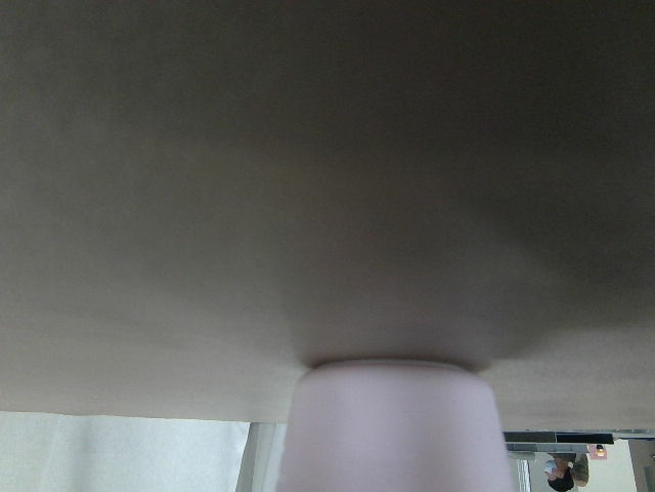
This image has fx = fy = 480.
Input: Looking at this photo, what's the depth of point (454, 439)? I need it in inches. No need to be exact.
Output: Its depth is about 4 inches.
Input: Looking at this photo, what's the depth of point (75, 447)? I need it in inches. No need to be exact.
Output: Its depth is about 44 inches.
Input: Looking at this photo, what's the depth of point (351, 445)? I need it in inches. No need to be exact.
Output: Its depth is about 4 inches.
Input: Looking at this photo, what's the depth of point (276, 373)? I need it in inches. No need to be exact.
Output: Its depth is about 6 inches.
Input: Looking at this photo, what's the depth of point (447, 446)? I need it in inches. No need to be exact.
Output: Its depth is about 4 inches.
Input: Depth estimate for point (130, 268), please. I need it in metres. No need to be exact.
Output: The camera is 0.06 metres from point (130, 268).
